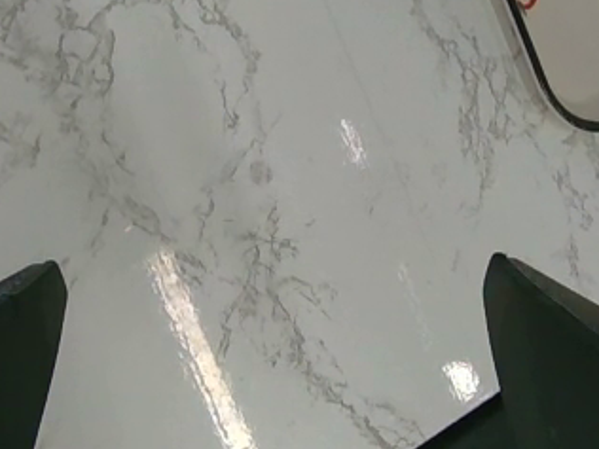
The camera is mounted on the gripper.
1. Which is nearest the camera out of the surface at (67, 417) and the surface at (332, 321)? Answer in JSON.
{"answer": "surface at (67, 417)"}
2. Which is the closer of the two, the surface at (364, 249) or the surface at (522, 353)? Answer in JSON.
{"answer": "surface at (522, 353)"}
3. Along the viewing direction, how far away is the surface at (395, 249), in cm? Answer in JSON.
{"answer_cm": 41.5}
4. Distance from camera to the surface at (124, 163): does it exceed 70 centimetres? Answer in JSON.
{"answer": false}
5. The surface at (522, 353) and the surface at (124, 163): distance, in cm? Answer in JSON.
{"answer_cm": 26.1}
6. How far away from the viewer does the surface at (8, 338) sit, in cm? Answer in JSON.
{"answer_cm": 11.9}
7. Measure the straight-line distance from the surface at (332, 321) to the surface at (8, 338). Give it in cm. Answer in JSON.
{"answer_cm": 28.3}
